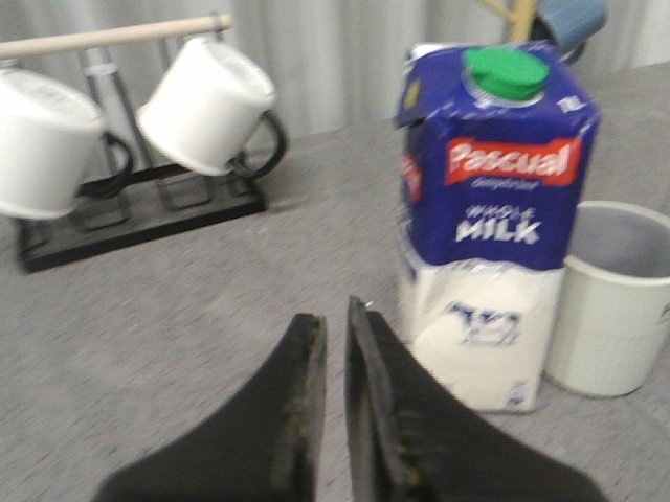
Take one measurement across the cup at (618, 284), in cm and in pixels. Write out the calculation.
Real span ~ 11.8 cm
Edge pixels: (598, 396), (633, 205)
Span in the image = sqrt((633 - 598)**2 + (396 - 205)**2) = 194 px
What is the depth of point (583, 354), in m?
0.298
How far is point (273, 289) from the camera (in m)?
0.423
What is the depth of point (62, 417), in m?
0.325
